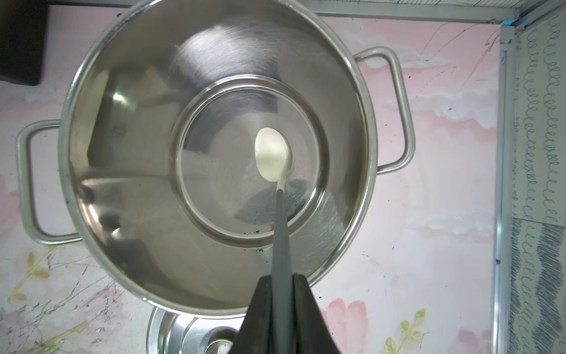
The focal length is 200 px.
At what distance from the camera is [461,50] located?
0.33 m

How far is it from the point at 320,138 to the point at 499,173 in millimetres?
310

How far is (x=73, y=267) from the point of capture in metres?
0.33

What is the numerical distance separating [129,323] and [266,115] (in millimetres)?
398

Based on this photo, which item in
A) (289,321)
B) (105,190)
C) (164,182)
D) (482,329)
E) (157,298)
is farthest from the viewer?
(482,329)

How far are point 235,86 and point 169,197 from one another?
0.19 m

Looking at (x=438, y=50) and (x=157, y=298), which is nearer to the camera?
(x=157, y=298)

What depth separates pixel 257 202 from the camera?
32.9cm

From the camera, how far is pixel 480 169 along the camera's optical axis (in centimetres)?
33.0

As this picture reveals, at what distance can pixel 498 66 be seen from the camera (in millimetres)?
335

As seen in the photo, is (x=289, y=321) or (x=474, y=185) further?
(x=474, y=185)

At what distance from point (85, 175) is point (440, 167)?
18.45 inches

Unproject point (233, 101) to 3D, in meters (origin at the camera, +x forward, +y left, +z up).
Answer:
(0.328, 0.078, 0.110)

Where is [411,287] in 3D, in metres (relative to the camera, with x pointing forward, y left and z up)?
(0.327, -0.218, -0.176)

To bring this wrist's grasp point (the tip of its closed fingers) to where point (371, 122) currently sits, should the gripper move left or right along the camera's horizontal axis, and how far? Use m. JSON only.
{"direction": "right", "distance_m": 0.075}

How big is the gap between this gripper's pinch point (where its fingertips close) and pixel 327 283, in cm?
27.4

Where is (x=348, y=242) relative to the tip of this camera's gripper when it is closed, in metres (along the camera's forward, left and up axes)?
(0.067, -0.055, -0.002)

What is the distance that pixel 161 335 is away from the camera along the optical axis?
32.5 cm

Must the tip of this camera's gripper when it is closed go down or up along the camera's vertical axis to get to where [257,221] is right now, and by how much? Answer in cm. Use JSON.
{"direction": "down", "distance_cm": 2.4}

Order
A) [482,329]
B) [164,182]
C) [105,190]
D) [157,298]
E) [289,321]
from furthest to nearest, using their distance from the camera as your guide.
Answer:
[482,329] > [164,182] > [105,190] > [157,298] > [289,321]

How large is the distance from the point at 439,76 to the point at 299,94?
0.799 ft

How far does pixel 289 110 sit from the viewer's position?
1.073 feet

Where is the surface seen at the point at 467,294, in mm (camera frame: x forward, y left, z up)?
(327, -309, -188)

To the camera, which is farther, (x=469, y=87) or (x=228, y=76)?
(x=469, y=87)

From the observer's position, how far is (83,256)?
1.096 ft

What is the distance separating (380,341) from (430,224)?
0.20m

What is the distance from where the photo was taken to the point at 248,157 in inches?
13.03
